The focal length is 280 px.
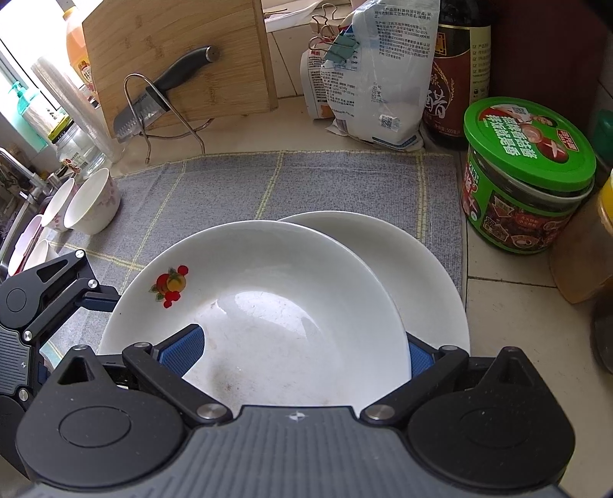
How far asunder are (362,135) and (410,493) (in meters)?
0.280

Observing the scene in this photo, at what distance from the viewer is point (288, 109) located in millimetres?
344

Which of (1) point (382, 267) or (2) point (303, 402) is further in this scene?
(1) point (382, 267)

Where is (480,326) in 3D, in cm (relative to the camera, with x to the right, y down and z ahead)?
(12.2, 4.2, 15.8)

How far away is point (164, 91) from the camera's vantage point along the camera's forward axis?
0.904ft

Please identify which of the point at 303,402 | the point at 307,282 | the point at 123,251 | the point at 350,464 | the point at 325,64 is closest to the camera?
the point at 350,464

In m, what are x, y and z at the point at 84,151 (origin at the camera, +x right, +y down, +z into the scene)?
(-0.462, -0.242, 0.459)

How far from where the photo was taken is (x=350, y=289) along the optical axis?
135 mm

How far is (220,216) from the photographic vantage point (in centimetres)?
28.0

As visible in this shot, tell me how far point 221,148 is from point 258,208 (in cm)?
13.6

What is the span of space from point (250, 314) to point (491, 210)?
0.169 metres

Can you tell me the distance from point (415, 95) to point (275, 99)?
14.0 centimetres

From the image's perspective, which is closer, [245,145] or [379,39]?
[379,39]

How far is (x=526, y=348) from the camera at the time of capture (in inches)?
5.46

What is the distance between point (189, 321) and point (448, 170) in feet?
0.782

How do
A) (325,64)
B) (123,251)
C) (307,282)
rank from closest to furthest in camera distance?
(307,282)
(325,64)
(123,251)

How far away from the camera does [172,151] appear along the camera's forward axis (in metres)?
0.388

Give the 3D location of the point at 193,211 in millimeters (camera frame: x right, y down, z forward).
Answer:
(-115, -56, 298)

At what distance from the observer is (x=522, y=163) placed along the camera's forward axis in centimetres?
11.5

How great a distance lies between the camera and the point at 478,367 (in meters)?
0.075

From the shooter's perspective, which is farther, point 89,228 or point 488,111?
point 89,228

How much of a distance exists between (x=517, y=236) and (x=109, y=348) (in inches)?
10.54

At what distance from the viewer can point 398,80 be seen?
0.605ft
